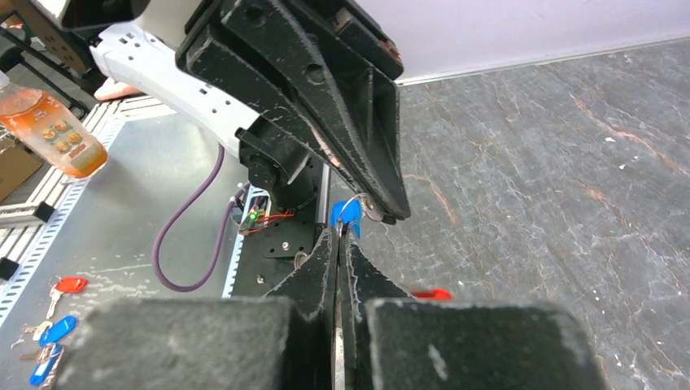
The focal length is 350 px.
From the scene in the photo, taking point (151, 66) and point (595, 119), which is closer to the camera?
point (151, 66)

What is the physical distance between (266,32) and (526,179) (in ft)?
1.354

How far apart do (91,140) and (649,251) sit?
2.747 ft

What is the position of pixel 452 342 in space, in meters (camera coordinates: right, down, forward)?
(0.010, 0.013, 0.031)

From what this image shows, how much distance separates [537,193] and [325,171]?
0.287 meters

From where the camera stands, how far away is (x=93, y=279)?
506 millimetres

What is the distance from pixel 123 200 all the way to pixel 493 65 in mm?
673

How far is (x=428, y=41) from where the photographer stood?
0.642m

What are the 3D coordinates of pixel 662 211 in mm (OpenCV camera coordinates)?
(357, 17, 389)

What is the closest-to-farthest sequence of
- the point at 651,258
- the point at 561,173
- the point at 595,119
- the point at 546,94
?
the point at 651,258, the point at 561,173, the point at 595,119, the point at 546,94

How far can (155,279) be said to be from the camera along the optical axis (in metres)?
0.483

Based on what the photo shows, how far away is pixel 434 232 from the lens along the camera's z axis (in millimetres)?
436

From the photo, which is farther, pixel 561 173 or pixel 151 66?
pixel 561 173

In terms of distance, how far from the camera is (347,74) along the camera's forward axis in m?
0.184

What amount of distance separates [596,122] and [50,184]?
0.931 metres

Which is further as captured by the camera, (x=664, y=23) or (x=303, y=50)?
(x=664, y=23)

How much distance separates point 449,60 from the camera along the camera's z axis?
2.202 ft

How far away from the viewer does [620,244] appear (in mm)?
378

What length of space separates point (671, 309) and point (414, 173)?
0.303 meters

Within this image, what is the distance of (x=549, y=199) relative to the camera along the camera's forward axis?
1.406 feet

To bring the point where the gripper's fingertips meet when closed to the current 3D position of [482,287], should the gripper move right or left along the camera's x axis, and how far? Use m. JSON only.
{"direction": "right", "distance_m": 0.154}

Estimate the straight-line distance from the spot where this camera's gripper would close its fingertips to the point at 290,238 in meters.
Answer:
0.326

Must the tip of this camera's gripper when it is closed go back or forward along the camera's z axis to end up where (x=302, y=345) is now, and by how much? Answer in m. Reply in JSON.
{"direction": "back", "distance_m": 0.107}

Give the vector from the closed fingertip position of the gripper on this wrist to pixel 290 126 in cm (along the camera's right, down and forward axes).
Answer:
(-2.4, -5.1, 2.1)

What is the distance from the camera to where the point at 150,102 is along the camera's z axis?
771 millimetres

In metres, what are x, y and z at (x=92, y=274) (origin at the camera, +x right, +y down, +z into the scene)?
(-0.369, 0.115, 0.512)

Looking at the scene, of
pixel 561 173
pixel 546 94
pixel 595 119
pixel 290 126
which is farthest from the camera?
pixel 546 94
